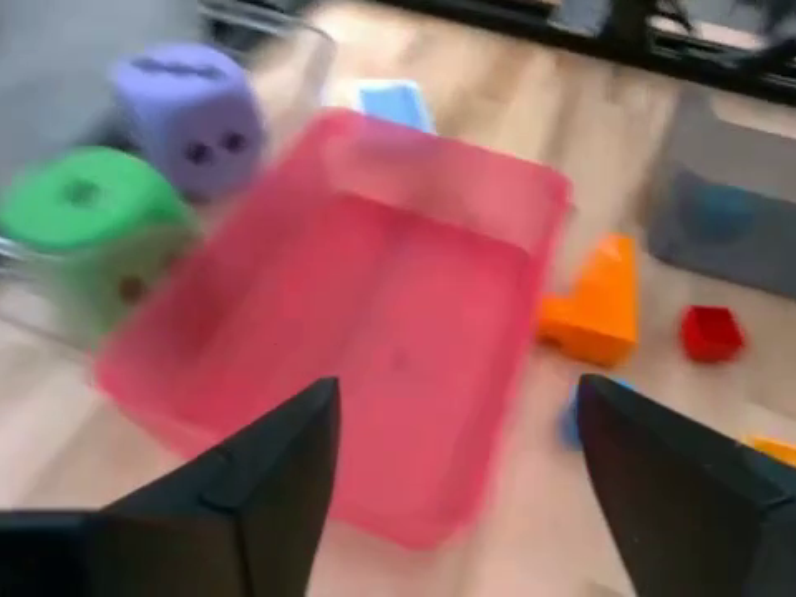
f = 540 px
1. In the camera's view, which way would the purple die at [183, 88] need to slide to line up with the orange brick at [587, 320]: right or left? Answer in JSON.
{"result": "right"}
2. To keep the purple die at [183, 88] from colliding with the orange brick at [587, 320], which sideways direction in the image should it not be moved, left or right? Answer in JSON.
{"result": "right"}
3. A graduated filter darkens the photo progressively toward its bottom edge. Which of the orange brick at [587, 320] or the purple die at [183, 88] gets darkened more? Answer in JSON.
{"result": "the orange brick"}
